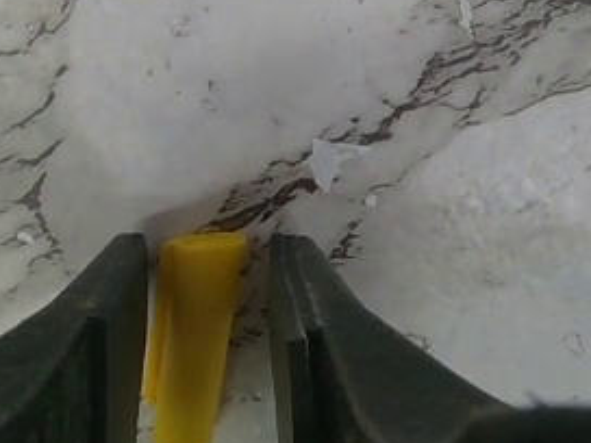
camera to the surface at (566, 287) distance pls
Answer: 15.4 cm
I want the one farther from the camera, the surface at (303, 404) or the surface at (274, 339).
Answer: the surface at (274, 339)
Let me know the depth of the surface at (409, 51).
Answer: 14.2 cm
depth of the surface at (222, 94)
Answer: 14.5 cm
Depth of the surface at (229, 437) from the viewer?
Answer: 16.4 cm
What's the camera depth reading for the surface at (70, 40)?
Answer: 14.2 cm
